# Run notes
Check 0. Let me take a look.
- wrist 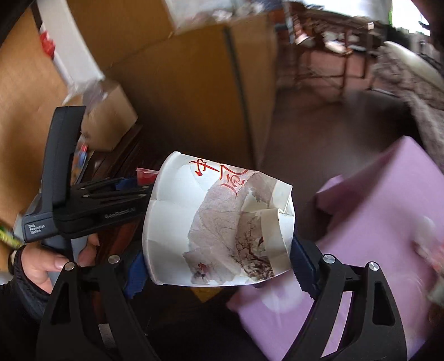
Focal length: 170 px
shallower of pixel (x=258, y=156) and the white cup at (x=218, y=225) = the white cup at (x=218, y=225)
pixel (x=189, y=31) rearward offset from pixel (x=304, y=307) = 17.1 cm
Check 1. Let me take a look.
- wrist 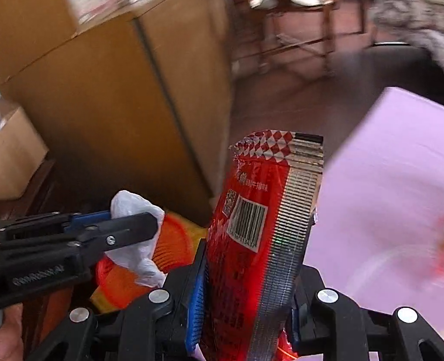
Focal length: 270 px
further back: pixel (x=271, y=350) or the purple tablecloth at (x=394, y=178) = the purple tablecloth at (x=394, y=178)
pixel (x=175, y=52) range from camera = 62.7 cm
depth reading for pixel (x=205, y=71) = 88.0 cm
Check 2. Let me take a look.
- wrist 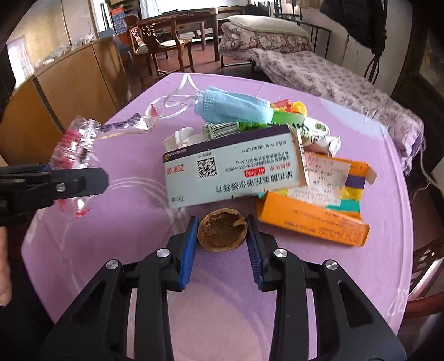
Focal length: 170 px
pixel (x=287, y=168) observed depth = 11.1 cm
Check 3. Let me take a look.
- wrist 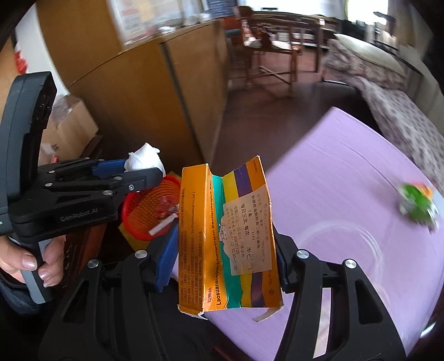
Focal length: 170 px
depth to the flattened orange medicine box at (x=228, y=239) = 10.9 cm
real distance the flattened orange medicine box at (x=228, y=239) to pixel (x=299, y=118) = 122.3 cm
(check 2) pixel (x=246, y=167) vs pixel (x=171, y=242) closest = pixel (x=171, y=242)
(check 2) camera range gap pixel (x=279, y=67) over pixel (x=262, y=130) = 66.2 cm
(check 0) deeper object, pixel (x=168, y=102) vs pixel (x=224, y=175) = pixel (x=168, y=102)
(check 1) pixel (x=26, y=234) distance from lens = 15.1 cm
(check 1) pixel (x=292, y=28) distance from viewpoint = 197.5 cm
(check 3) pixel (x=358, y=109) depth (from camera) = 107.1 cm
